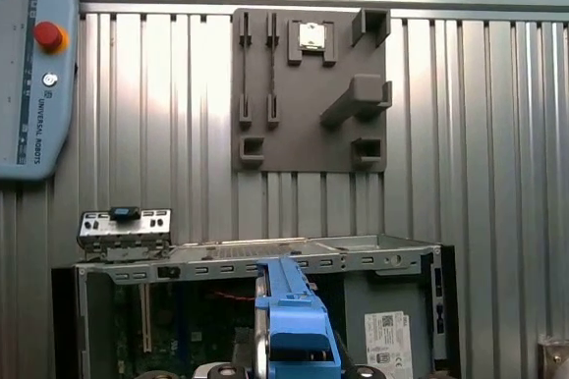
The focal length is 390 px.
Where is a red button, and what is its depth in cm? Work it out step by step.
Pixel: (48, 34)
Endpoints: (39, 44), (56, 27)
Apparent size = √((56 − 39)² + (44 − 27)²) = 24 px
Physical size ≈ 2.9 cm
Depth = focal length × physical size / apparent size = 390 × 2.9 / 24 = 47.1 cm
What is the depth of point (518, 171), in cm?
53.6
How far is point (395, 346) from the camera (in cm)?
36.1
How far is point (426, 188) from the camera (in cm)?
52.9
